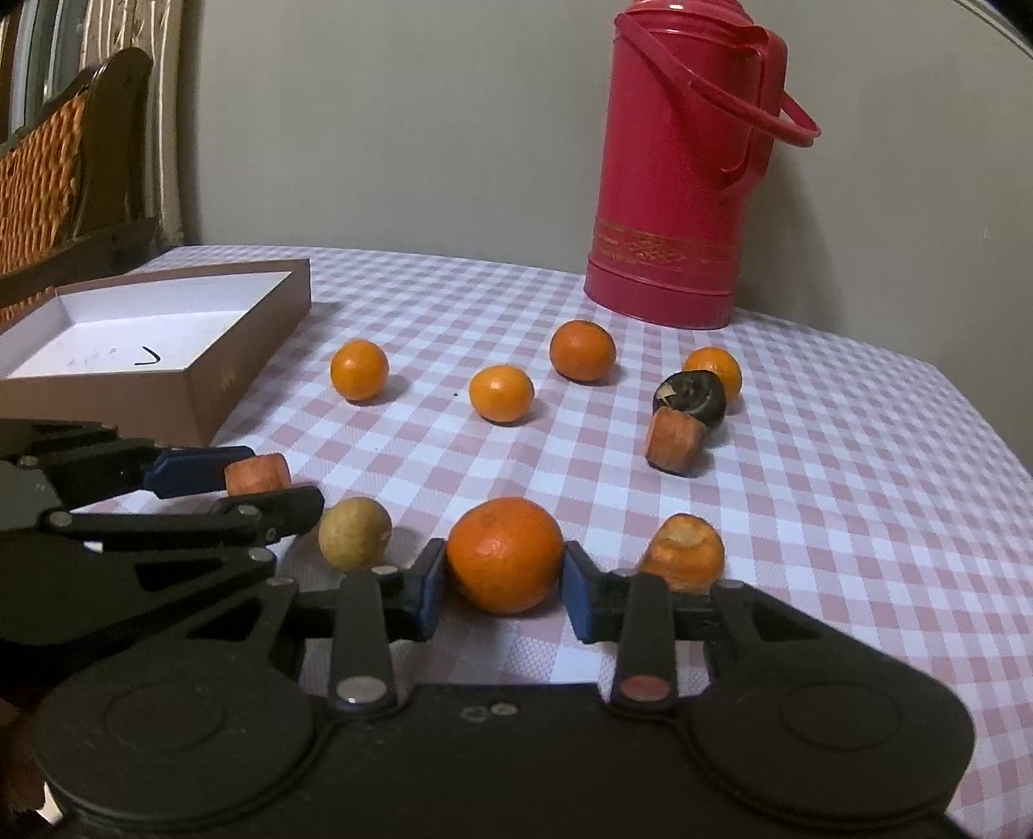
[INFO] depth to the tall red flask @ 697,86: 25.0 cm
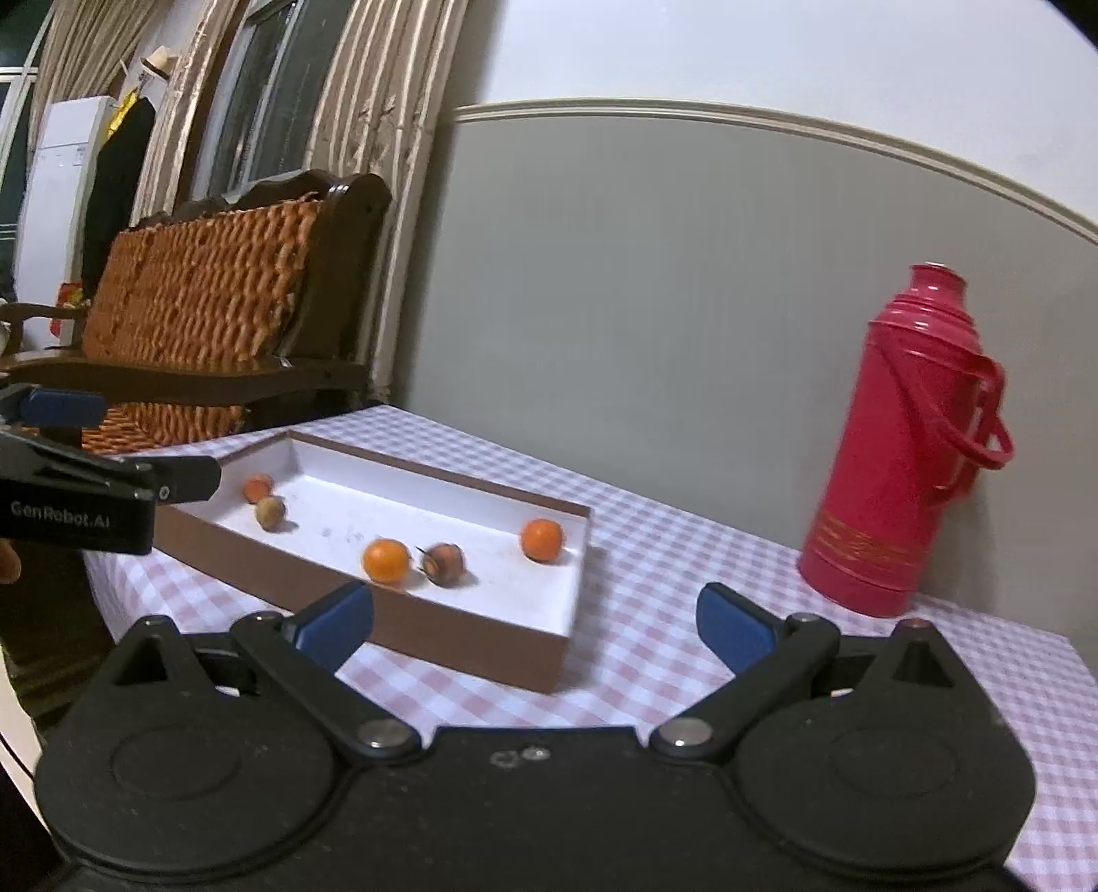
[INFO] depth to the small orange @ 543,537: 43.6 cm
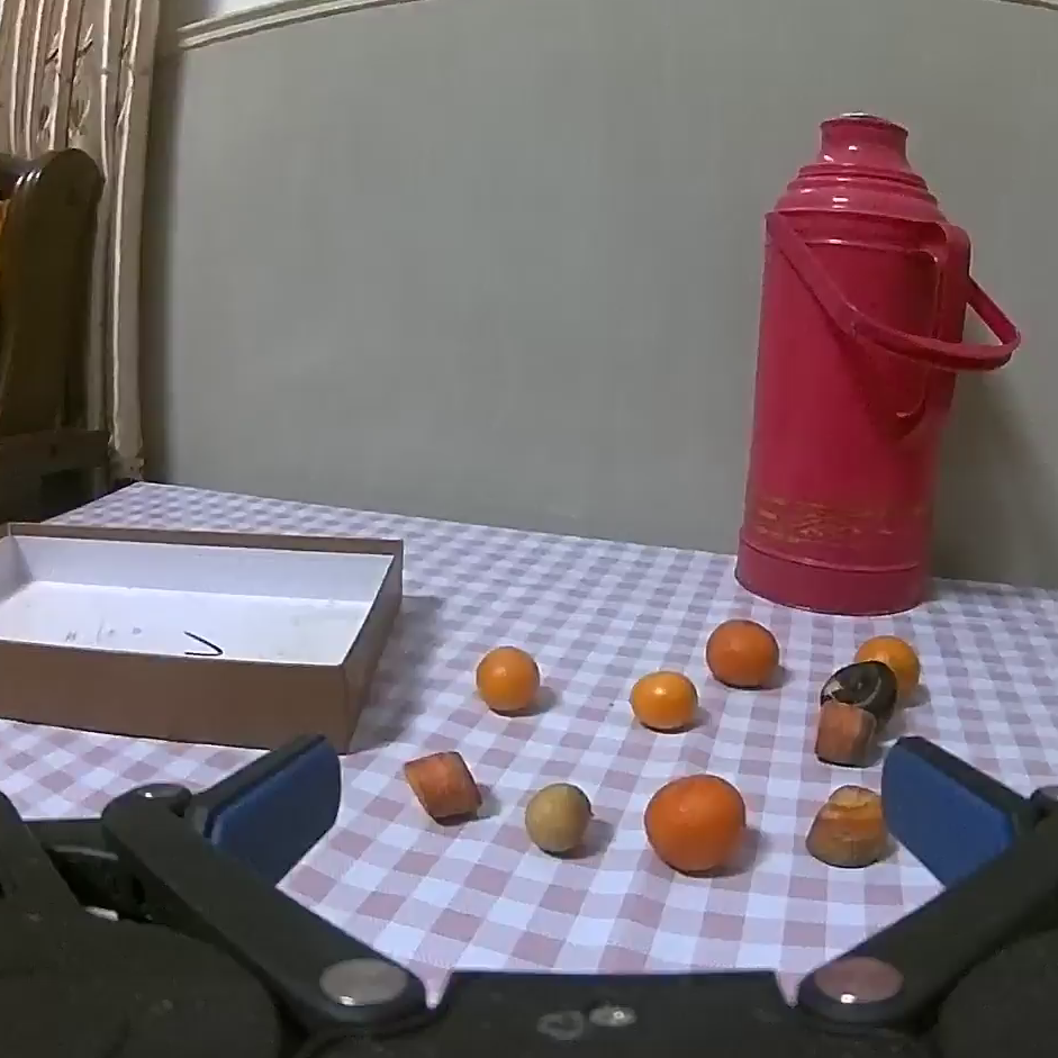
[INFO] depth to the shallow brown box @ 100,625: 47.4 cm
